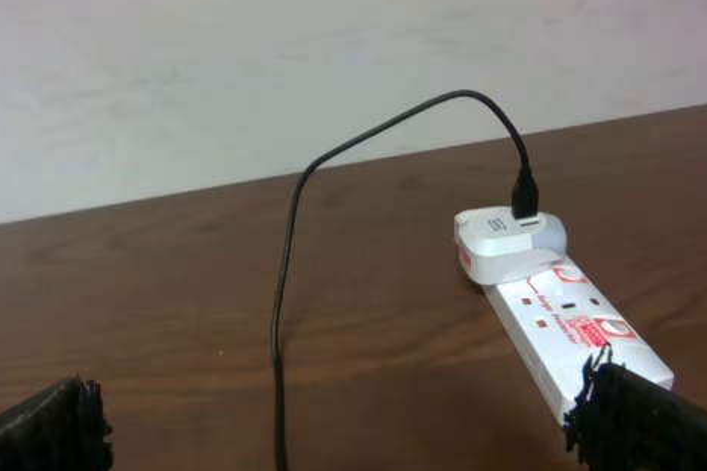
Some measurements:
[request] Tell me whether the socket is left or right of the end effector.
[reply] right
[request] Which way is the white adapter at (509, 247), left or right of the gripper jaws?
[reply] right
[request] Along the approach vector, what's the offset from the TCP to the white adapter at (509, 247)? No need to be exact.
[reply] approx. 226 mm
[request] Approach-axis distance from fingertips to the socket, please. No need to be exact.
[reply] approx. 184 mm
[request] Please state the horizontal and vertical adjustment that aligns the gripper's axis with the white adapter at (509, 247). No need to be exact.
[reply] right: 120 mm / down: 71 mm
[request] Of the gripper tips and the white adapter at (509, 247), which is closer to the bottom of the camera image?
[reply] the gripper tips
